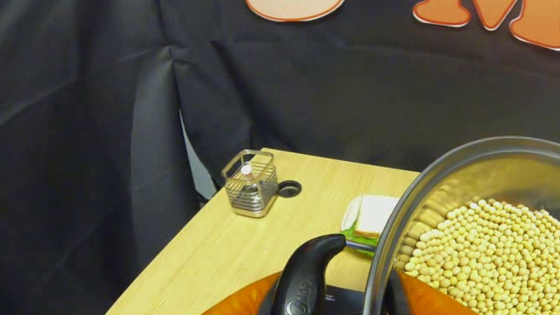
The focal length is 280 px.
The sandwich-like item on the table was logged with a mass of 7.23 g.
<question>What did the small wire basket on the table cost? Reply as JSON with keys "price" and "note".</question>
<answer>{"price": null, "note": "can't tell from the photo"}</answer>
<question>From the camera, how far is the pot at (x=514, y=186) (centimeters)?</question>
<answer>About 16.1 cm from the camera.</answer>
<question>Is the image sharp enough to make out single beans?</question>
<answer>yes, mostly, slightly soft</answer>
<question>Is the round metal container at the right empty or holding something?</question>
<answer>holding lots of beans</answer>
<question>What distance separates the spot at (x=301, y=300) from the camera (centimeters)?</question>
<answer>Roughly 10.1 cm.</answer>
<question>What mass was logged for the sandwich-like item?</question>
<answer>The sandwich-like item was logged at 7.23 g.</answer>
